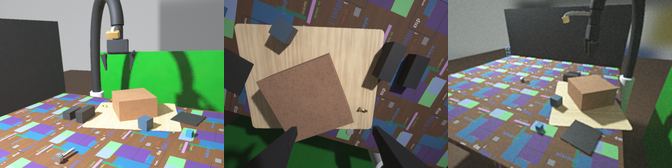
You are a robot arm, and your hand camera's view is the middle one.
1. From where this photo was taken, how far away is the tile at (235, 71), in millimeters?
The depth is 344 mm.
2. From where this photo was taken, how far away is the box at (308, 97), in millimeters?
The depth is 279 mm.
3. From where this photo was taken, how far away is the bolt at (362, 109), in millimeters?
The depth is 385 mm.
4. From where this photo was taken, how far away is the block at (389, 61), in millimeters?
The depth is 304 mm.
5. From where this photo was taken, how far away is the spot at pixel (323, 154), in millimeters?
The depth is 791 mm.
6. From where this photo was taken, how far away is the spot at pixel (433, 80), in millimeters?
The depth is 375 mm.
